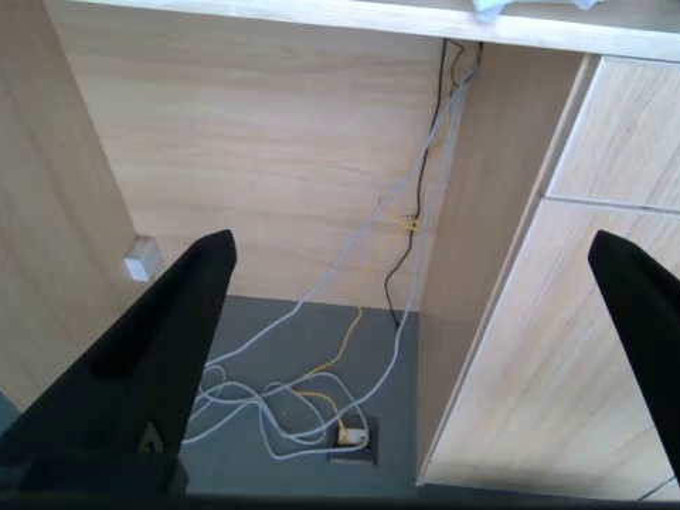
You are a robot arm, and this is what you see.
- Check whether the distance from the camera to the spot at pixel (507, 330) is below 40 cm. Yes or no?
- No
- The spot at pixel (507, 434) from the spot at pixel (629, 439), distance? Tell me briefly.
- roughly 18.5 cm
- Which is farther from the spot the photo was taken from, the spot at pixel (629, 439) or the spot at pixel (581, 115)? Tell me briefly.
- Probably the spot at pixel (629, 439).
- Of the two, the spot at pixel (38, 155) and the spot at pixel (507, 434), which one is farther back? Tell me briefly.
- Farther: the spot at pixel (38, 155)
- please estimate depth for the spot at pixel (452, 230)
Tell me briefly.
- 86.1 cm or so.
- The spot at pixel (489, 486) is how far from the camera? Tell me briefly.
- Looks like 92.3 cm.
